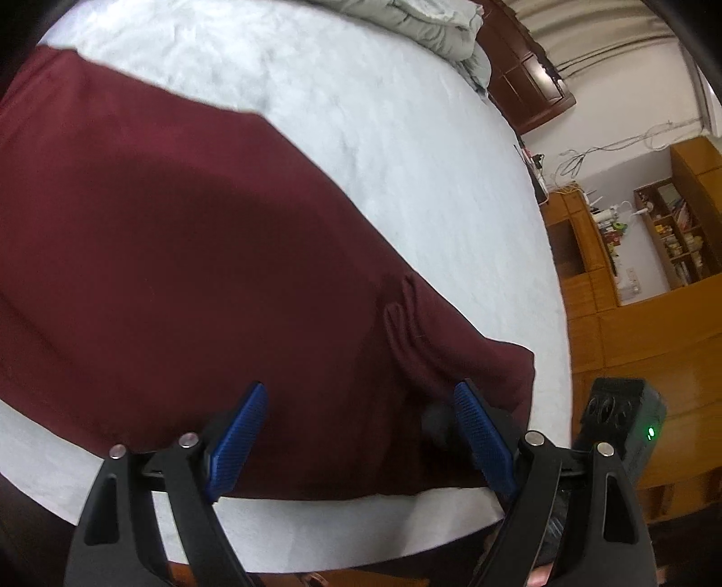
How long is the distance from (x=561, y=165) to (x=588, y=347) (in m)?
1.508

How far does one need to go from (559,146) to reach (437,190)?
88.78 inches

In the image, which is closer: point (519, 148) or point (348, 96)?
point (348, 96)

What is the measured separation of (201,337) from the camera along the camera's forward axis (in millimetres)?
121

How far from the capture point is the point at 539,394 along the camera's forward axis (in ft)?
1.361

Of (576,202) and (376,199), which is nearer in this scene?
(376,199)

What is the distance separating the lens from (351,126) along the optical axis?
272 millimetres

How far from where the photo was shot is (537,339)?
0.454 m

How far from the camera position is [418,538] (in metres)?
0.182

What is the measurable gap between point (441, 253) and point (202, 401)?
0.893ft

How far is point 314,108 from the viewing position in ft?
0.782

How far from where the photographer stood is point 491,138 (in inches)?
30.69

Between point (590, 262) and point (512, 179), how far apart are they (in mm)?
1561

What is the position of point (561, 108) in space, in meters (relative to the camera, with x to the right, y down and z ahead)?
(1.416, -1.429, 1.211)

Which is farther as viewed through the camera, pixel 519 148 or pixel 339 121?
pixel 519 148

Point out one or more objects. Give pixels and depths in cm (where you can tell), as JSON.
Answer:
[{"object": "white bed sheet", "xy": [406, 135], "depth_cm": 36.0}, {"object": "maroon pants", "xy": [189, 252]}, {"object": "dark wooden headboard", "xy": [523, 86]}, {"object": "grey duvet", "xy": [432, 27]}]

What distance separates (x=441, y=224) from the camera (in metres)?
0.327

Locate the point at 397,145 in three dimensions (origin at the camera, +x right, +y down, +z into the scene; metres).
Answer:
(0.047, -0.220, 0.328)
